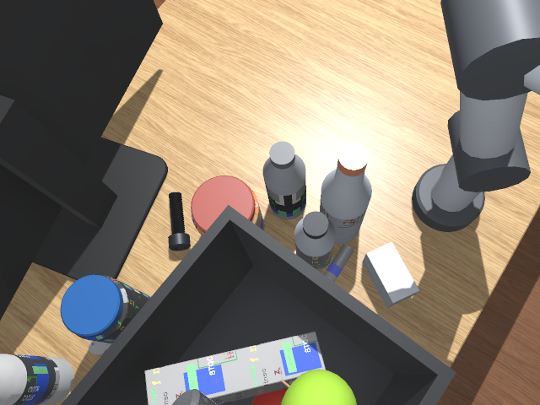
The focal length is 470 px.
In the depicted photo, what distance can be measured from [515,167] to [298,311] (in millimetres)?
328

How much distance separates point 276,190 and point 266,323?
19.1 centimetres

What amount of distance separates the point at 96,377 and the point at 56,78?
0.342 m

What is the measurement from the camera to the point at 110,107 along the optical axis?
2.216 feet

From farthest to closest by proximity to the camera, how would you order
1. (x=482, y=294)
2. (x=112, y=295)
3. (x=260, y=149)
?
(x=260, y=149) → (x=482, y=294) → (x=112, y=295)

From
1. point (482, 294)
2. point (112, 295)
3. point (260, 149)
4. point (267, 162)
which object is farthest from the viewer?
point (260, 149)

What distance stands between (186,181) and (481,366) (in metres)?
0.912

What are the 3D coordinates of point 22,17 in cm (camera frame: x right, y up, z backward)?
(-25.2, 18.9, -47.7)

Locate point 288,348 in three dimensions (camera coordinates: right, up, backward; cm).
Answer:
(1.9, -15.3, -49.3)

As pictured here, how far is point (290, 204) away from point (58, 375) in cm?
37.4

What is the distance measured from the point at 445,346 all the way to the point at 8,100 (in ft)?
1.946

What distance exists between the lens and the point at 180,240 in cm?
66.7

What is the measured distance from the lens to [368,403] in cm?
60.1

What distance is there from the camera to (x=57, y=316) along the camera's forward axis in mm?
674

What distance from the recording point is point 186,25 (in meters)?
0.835

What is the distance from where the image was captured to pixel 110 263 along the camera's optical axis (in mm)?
685

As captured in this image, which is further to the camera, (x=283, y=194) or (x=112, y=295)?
(x=283, y=194)

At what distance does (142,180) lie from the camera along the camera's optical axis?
2.383 ft

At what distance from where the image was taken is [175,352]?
60.1cm

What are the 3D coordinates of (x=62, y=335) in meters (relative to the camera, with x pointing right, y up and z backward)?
(-0.293, -0.188, -0.664)

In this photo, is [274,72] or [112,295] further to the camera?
[274,72]

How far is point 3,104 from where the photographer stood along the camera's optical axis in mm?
467
